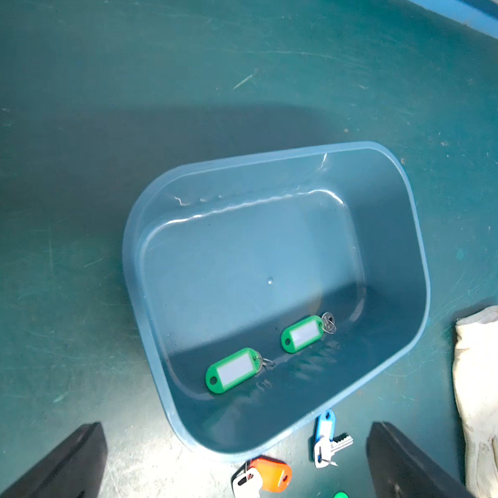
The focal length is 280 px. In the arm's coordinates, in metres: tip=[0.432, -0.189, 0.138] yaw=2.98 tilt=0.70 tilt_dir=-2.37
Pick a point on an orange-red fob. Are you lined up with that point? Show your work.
Orange-red fob: at (276, 471)
Going straight down, the gripper lands at: (163, 345)
Offset right in the picture ≈ 0.098 m
Offset up in the picture ≈ -0.112 m
Picture right, in the arm's axes = (cos(yaw), sin(yaw)) = (cos(2.98), sin(2.98)) = (-0.987, 0.161)
Picture up, in the arm's axes = (-sin(yaw), cos(yaw)) = (-0.161, -0.987)
Move = offset right * picture right + offset up * picture up = 0.098 * (-0.987, 0.161) + (-0.112) * (-0.161, -0.987) = (-0.079, 0.126) m
Goal = tip + move = (0.432, -0.189) + (-0.079, 0.126) = (0.353, -0.063) m
Length of the move = sqrt((-0.079)^2 + 0.126^2) = 0.149 m
Lined up (within 0.02 m)? 0.149 >= 0.02, so no
